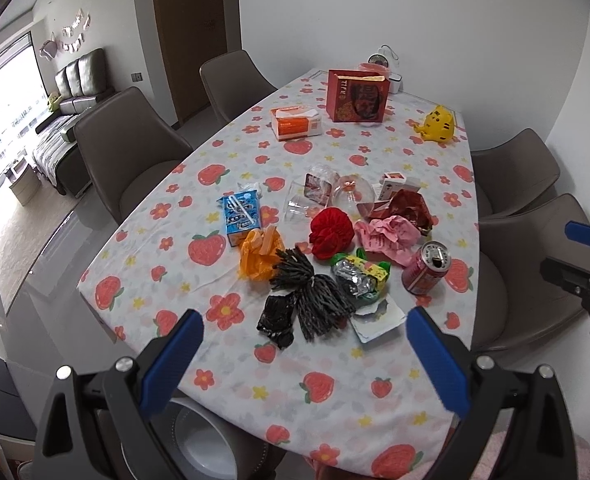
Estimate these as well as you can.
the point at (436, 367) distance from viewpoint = 8 centimetres
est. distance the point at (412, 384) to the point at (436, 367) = 33 centimetres
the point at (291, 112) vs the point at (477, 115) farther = The point at (477, 115)
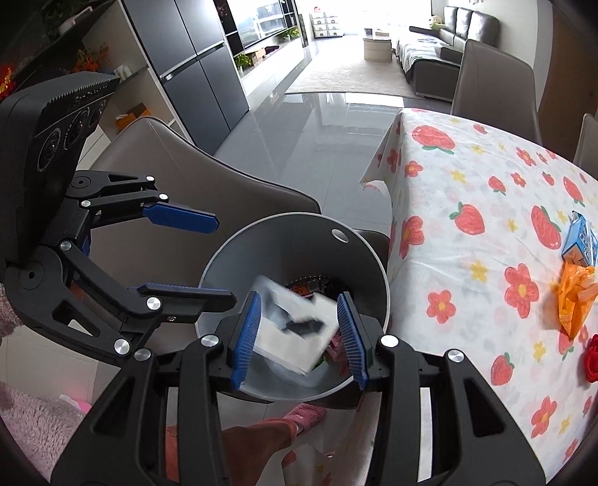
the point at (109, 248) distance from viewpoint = 31 centimetres
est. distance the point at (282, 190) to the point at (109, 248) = 41 centimetres
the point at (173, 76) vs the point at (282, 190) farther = The point at (173, 76)
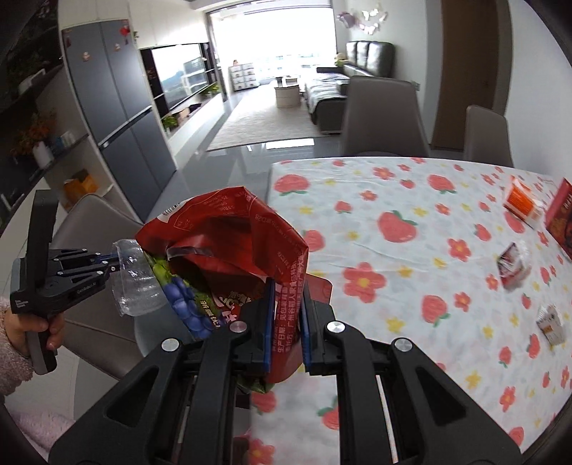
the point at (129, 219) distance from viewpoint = 51 centimetres
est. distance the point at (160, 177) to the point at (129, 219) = 167 centimetres
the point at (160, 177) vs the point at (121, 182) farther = The point at (160, 177)
